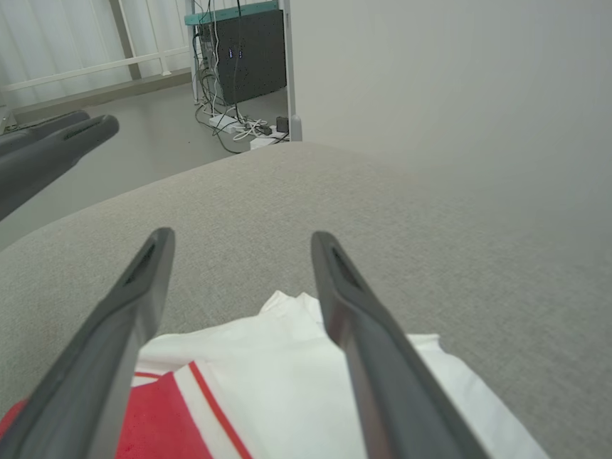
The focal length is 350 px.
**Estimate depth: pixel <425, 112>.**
roughly 70.6 centimetres

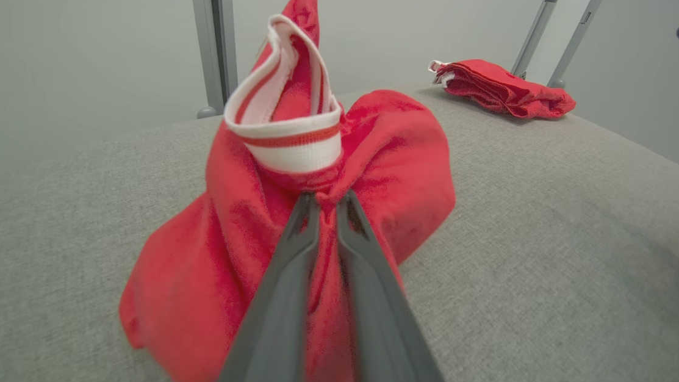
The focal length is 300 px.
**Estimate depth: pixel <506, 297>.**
roughly 17.7 centimetres

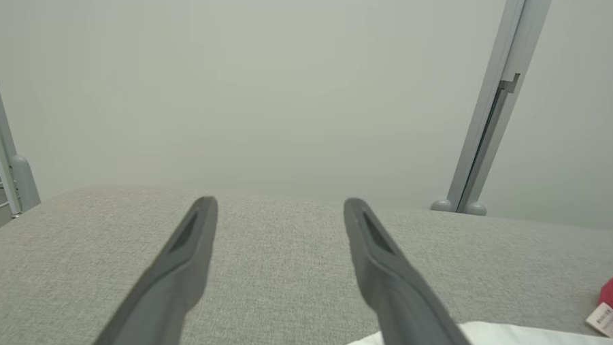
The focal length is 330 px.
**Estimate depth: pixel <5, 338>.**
roughly 20.2 centimetres

